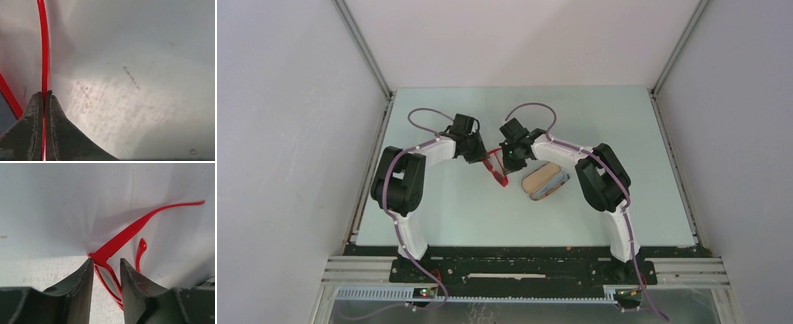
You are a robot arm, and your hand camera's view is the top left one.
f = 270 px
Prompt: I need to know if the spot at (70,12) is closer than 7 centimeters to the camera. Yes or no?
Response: No

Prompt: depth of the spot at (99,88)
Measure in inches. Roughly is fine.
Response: About 6 inches

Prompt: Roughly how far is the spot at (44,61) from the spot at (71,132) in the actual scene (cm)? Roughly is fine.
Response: About 7 centimeters

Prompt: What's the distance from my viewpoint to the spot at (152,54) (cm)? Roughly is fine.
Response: About 15 centimeters

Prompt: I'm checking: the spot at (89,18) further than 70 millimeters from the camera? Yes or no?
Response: Yes

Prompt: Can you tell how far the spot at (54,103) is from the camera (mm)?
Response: About 123 millimeters

